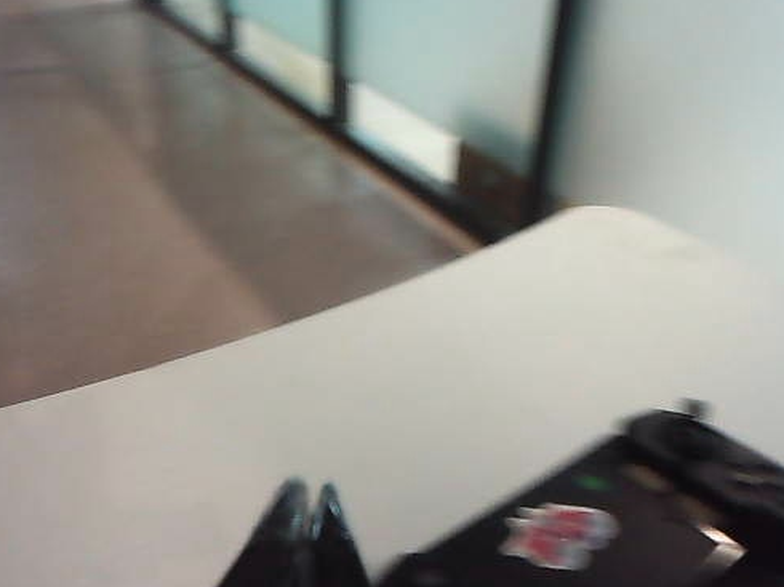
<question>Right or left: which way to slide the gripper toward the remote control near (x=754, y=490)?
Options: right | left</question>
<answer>right</answer>
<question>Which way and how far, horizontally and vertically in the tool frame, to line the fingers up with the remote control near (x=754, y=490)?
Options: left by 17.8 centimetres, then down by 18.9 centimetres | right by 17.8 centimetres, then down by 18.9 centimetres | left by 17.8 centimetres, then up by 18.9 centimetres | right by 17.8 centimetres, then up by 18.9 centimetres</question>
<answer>right by 17.8 centimetres, then down by 18.9 centimetres</answer>
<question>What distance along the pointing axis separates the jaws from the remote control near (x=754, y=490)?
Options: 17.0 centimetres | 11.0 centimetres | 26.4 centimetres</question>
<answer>17.0 centimetres</answer>
